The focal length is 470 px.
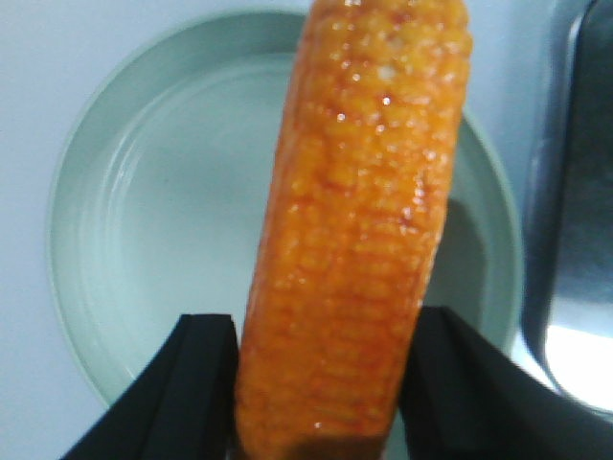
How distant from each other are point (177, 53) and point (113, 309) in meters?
0.120

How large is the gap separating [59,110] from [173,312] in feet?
0.387

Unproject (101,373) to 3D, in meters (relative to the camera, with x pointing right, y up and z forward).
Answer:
(-0.091, -0.069, 0.214)

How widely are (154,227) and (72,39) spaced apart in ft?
0.344

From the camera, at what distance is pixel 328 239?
8.6cm

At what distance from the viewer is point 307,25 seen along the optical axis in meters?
0.092

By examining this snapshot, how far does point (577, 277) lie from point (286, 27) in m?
0.137

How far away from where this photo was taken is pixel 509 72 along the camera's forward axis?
0.190 m

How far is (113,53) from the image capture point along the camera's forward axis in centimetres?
23.2

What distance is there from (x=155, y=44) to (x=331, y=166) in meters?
0.141

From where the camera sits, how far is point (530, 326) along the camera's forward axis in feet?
0.532

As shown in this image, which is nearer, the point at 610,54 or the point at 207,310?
the point at 610,54

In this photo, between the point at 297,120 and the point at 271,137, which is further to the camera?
the point at 271,137

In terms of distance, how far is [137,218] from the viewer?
0.728 feet

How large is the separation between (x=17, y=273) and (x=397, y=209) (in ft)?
0.778

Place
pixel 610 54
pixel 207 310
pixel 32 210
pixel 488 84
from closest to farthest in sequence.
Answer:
pixel 610 54, pixel 488 84, pixel 207 310, pixel 32 210

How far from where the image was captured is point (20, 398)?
254mm

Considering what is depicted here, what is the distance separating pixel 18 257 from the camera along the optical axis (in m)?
0.250

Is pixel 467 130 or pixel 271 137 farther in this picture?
pixel 271 137

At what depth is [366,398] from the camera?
8.9 cm

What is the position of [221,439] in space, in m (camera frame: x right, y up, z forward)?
(-0.015, -0.041, 0.089)

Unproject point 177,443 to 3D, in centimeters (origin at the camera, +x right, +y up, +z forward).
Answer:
(-1.9, -3.4, 7.3)

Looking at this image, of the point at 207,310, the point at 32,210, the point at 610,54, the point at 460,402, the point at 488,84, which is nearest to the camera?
the point at 460,402
